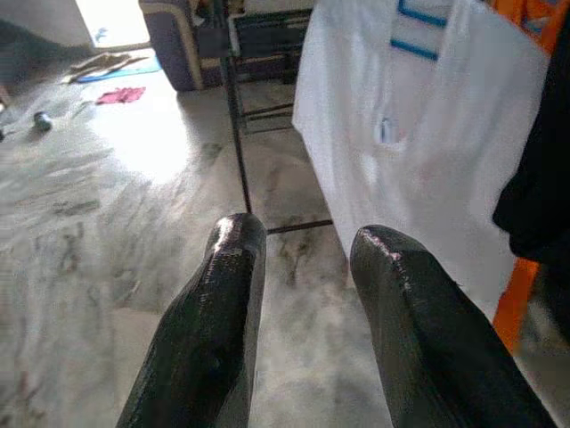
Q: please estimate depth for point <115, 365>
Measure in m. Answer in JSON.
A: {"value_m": 0.878}
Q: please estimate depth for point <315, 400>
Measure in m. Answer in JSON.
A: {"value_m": 0.787}
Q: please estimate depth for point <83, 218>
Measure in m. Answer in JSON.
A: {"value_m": 1.274}
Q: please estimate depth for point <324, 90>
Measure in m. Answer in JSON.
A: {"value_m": 0.618}
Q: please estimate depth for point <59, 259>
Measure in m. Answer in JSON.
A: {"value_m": 1.133}
